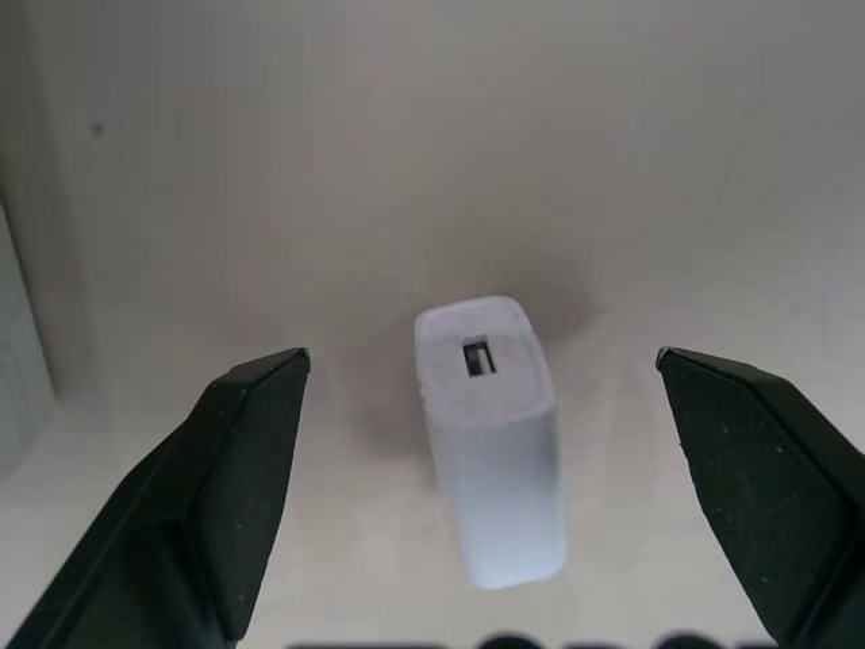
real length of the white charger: 56 millimetres
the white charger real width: 21 millimetres
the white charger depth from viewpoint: 85 millimetres
